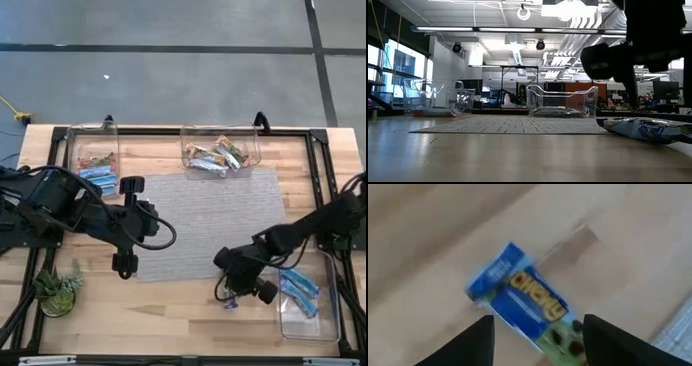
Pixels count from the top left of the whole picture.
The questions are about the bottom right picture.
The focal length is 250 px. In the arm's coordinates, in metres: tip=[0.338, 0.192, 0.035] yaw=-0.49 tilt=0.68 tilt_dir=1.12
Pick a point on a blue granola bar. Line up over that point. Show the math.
Blue granola bar: at (527, 306)
Spot straight below the gripper: (538, 328)
Gap right in the picture ≈ -0.006 m
Gap up in the picture ≈ 0.011 m
Picture right, in the arm's axes = (cos(yaw), sin(yaw)) = (cos(-0.49), sin(-0.49)) = (0.882, -0.471)
Picture up, in the arm's axes = (-sin(yaw), cos(yaw)) = (0.471, 0.882)
Move = gap right × picture right + gap up × picture up = -0.006 × (0.882, -0.471) + 0.011 × (0.471, 0.882) = (0.000, 0.013) m
New position = tip + move = (0.338, 0.192) + (0.000, 0.013) = (0.338, 0.205) m
Length of the move = √(0.000² + 0.013²) = 0.013 m
Lined up before the move (within 0.02 m)? 0.013 < 0.02, so yes
